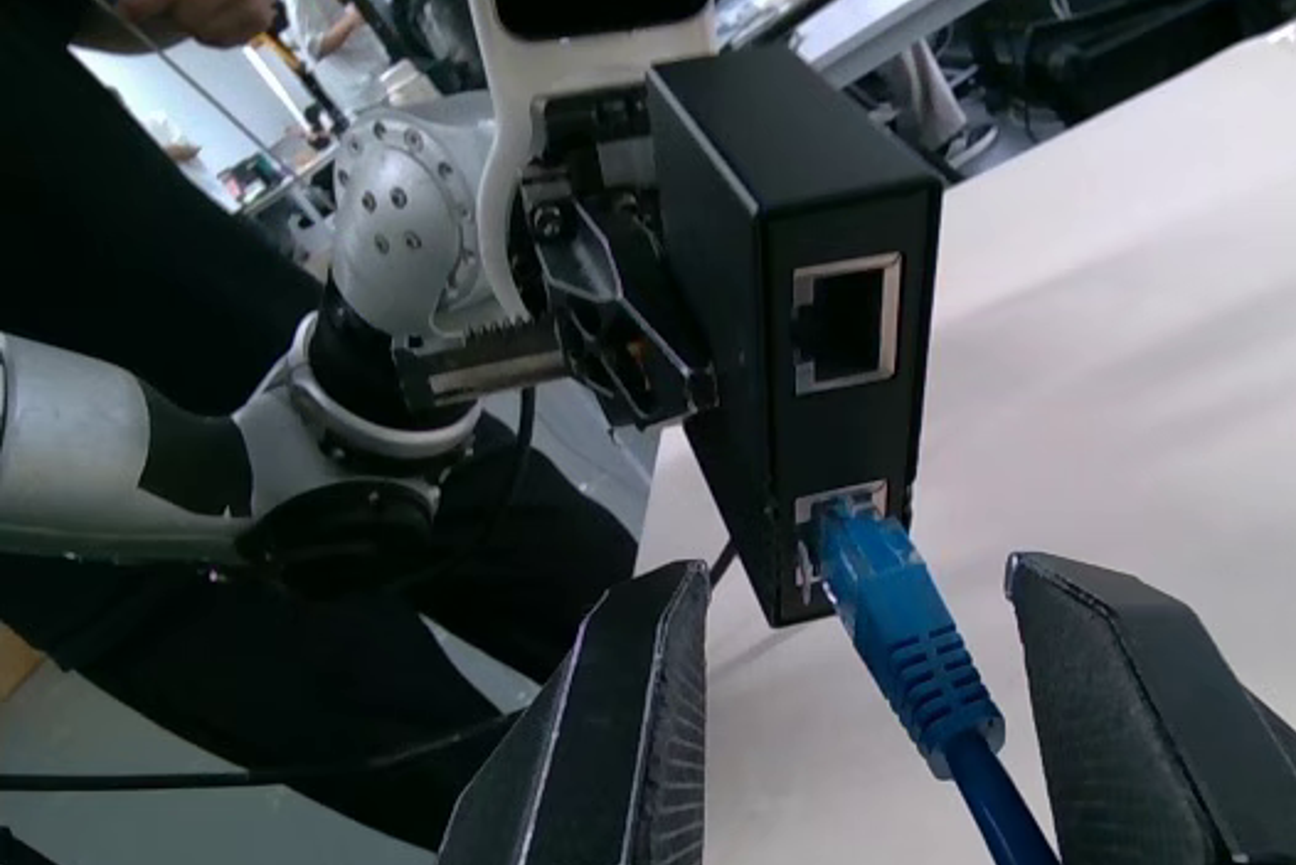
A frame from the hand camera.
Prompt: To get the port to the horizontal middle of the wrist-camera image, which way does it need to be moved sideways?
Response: Left

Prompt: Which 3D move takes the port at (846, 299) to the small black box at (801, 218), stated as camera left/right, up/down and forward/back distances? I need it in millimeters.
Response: Left by 5 millimetres / up by 6 millimetres / back by 8 millimetres

